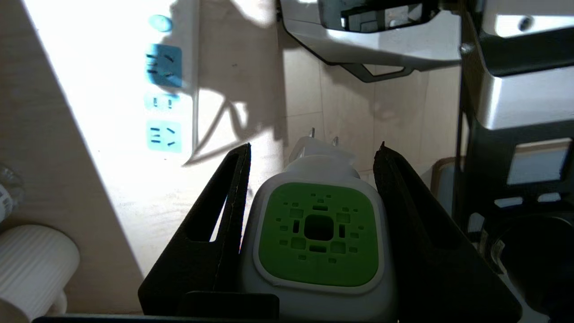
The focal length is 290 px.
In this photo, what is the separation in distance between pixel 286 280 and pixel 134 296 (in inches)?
18.15

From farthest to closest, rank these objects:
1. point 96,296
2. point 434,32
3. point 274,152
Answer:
point 434,32
point 96,296
point 274,152

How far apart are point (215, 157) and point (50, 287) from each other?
0.23 meters

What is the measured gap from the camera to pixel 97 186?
333 millimetres

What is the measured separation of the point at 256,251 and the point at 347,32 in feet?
2.67

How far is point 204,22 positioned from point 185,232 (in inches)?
9.23

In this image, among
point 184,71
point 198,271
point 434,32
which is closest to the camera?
point 198,271

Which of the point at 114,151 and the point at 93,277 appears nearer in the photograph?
the point at 114,151

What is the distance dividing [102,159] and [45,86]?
0.08 meters

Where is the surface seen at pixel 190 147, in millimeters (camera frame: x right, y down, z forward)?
(-97, -17, 288)

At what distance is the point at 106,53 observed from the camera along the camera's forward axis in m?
0.26

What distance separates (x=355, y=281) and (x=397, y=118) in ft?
3.62

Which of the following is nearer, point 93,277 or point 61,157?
point 61,157

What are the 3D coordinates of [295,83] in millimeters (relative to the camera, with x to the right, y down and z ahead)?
(24, -278, 1000)

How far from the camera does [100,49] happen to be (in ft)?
0.84

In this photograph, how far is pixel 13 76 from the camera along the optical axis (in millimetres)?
268

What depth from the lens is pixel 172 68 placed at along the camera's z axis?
10.04 inches

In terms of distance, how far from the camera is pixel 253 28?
265mm

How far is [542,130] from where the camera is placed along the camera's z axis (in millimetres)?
277

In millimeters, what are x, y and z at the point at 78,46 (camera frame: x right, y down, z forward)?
(-185, -104, 255)

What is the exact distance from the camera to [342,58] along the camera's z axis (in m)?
0.83

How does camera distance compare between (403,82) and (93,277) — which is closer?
(93,277)

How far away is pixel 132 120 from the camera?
0.956 ft
